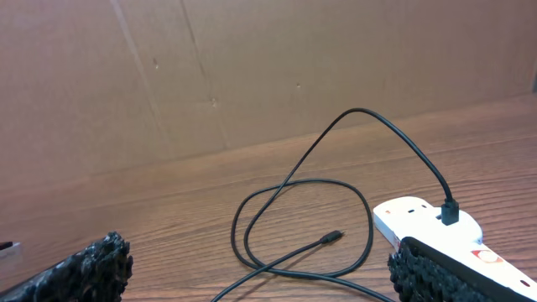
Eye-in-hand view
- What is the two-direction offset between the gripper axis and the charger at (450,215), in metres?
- 0.160 m right and 0.079 m down
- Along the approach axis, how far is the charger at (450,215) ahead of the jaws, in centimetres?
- 12.1 cm
